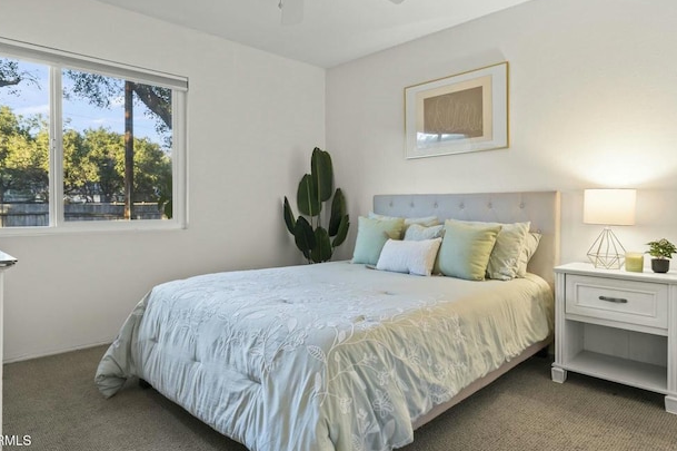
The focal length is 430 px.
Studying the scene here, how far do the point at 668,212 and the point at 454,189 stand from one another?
1.47 metres

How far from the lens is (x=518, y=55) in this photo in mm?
3194

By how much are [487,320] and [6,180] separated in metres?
3.20

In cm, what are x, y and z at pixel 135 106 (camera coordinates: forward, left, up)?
(352, 166, 97)

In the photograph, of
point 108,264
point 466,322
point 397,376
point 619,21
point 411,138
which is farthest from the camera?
point 411,138

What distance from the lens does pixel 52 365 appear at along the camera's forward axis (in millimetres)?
2863

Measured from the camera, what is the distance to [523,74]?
3.18 meters

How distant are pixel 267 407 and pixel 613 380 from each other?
6.55 feet

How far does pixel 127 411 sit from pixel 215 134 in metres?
2.41

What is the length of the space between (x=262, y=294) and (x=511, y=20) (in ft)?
8.93

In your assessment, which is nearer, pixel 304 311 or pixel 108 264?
pixel 304 311

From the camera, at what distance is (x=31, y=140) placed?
3026 mm

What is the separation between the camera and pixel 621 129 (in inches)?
108

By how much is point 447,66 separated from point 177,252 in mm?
2774

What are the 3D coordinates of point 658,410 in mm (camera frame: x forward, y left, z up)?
(2253, -1673, -964)

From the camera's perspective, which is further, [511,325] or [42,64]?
[42,64]

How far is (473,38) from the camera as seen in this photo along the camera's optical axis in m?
3.45

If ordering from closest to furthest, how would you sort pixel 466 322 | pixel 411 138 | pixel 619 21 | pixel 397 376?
pixel 397 376
pixel 466 322
pixel 619 21
pixel 411 138

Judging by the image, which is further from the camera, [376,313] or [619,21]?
[619,21]

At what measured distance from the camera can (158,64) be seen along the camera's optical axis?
3.50 metres

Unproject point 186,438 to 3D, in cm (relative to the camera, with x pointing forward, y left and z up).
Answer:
(198, 70, -98)

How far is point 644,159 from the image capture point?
267 centimetres

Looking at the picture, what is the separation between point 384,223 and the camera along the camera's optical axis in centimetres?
345
